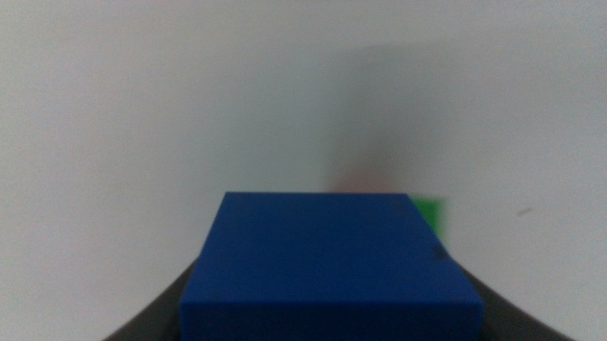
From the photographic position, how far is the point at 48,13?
30.6 centimetres

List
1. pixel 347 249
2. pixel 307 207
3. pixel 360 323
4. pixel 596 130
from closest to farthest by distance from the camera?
pixel 360 323 → pixel 347 249 → pixel 307 207 → pixel 596 130

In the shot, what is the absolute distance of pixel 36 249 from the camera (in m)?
0.305

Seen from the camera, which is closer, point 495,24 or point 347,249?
point 347,249

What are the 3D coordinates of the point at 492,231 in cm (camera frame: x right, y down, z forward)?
(13.2, 4.2, 30.3)

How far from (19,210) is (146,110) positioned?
0.112 m

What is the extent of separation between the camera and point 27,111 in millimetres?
305

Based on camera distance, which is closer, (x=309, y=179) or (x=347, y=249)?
(x=347, y=249)

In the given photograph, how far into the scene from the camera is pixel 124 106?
0.305m

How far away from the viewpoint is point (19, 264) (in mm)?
305

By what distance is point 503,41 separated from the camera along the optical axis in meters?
0.303

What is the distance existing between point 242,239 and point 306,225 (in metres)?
0.021

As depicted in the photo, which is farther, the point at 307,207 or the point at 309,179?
the point at 309,179

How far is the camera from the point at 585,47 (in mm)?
302

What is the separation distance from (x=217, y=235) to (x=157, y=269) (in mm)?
206

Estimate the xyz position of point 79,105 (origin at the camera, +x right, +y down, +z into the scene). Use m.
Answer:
(-0.155, -0.045, 0.305)

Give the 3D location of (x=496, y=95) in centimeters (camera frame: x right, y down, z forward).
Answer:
(13.4, -5.2, 30.3)

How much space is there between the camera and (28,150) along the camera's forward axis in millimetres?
305

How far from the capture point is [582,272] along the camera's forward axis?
0.303 metres

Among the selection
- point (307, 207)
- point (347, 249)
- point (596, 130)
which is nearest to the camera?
point (347, 249)

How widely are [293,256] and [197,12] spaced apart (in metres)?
0.247

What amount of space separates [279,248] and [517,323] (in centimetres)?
5.8

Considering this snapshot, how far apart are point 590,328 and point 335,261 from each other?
0.949 feet
